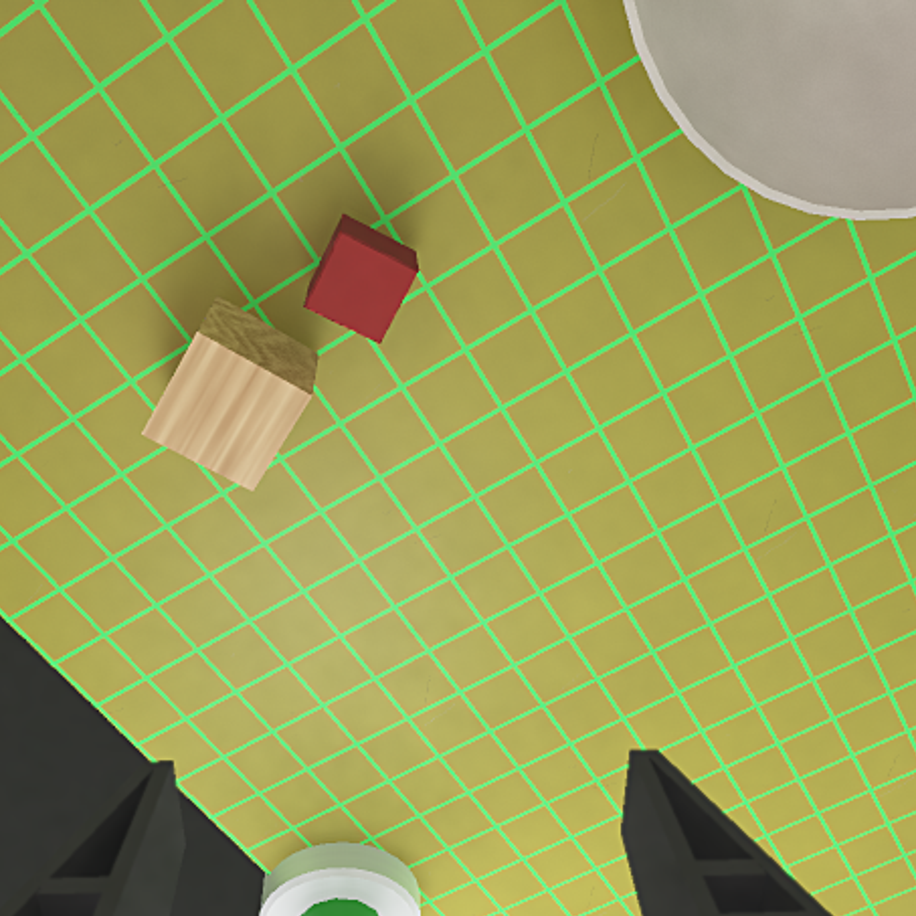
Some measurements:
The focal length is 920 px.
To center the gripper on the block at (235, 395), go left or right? left
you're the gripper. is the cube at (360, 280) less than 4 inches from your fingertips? no
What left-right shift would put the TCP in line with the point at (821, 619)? right by 0.208 metres
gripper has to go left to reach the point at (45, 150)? yes
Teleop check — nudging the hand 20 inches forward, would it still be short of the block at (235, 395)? no
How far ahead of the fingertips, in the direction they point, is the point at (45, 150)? 0.271 metres
